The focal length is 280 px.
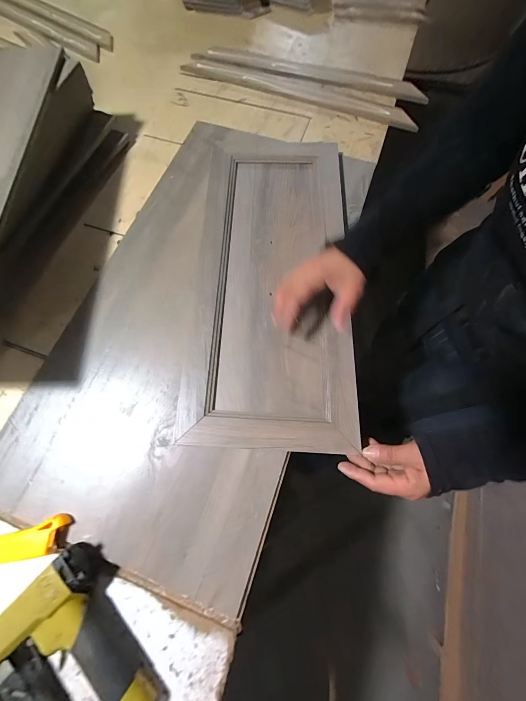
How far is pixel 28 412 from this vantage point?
1.263 feet

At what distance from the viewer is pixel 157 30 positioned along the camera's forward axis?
0.672 metres

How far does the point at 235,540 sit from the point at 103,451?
20.1 centimetres

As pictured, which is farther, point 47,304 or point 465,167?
point 47,304

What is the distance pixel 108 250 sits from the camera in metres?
0.469

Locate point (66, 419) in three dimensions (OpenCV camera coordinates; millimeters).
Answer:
(-266, 92, 383)

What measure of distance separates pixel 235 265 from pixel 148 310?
153mm

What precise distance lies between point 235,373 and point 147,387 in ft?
0.414

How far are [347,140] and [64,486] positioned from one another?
748 millimetres

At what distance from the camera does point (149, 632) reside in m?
0.323

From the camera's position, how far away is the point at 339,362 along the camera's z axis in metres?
0.393

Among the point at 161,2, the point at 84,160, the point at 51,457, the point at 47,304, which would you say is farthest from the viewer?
the point at 161,2

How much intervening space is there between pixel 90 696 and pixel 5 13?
1293mm

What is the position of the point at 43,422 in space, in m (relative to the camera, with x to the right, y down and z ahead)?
(-0.296, 0.096, 0.382)

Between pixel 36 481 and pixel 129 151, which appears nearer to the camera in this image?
pixel 36 481

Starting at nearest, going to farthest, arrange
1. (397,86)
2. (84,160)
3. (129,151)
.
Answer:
(84,160), (129,151), (397,86)

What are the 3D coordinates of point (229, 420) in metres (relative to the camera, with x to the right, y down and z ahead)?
(-0.043, 0.090, 0.372)

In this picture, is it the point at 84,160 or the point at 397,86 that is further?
the point at 397,86

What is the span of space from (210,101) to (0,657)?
89.6 cm

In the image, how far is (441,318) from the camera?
0.482 meters

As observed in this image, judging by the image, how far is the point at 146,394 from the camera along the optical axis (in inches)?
15.54

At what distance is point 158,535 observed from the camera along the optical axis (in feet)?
1.132

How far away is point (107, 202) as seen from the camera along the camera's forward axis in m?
0.496
